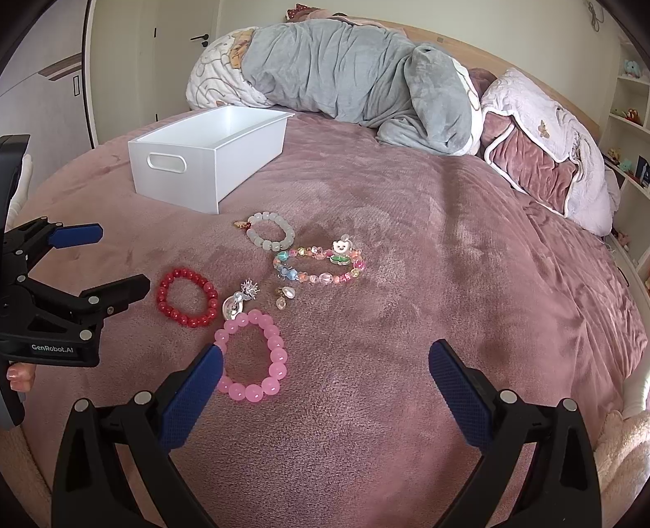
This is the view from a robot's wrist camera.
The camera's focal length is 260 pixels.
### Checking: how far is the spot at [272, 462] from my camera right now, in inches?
Depth: 4.4 in.

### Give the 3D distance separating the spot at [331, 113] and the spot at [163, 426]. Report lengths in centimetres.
Approximately 92.5 cm.

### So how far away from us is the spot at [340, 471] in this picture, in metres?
The spot at [340, 471] sits about 0.110 m away.

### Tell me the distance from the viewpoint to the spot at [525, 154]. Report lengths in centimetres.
The spot at [525, 154] sits about 59.3 cm away.

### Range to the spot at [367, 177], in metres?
Estimated at 0.412 m.

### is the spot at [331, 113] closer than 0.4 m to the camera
No

